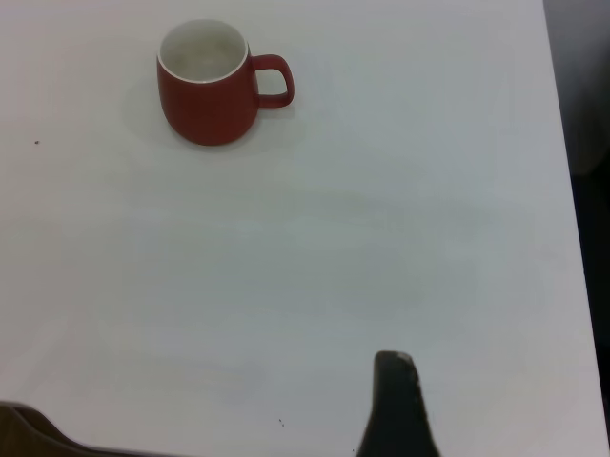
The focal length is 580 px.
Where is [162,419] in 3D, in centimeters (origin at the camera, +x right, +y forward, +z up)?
(-10.6, 45.2, -14.4)

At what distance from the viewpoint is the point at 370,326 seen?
0.49m

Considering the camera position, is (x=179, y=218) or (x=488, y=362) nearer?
(x=488, y=362)

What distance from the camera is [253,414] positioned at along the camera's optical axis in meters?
0.46

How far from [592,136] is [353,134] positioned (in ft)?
2.79

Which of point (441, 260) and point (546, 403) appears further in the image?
point (441, 260)

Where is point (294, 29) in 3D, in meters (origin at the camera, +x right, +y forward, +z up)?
(-0.007, 0.658, 0.230)

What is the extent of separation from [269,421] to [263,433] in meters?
0.01

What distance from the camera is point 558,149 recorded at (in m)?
0.59

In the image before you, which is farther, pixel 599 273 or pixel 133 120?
pixel 599 273

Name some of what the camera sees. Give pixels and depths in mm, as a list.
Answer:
- cup [207,84]: 494 mm

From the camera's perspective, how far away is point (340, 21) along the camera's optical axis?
66.7 centimetres

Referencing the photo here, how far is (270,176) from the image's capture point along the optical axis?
1.847 feet

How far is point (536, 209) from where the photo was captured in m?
0.56

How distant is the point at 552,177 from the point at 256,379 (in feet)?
1.14

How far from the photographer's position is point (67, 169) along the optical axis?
0.56 meters

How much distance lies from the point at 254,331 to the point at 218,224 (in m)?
0.11

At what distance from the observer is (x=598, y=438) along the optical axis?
0.46 meters
